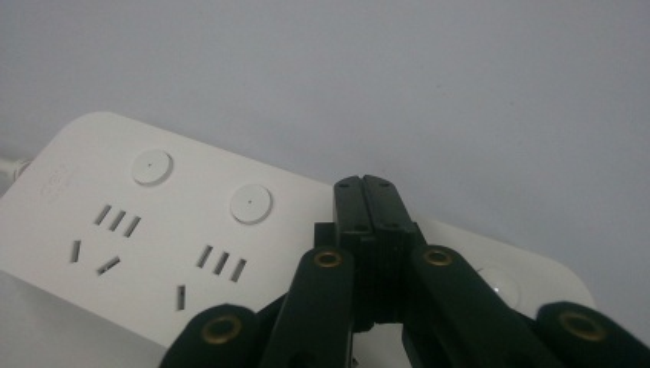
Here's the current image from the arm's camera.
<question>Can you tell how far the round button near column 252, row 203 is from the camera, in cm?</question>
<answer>11.5</answer>
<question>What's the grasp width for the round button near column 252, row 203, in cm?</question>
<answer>1.4</answer>
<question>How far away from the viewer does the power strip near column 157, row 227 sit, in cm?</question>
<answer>11.4</answer>
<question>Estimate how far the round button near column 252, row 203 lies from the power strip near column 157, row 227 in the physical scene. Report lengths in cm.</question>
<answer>3.3</answer>
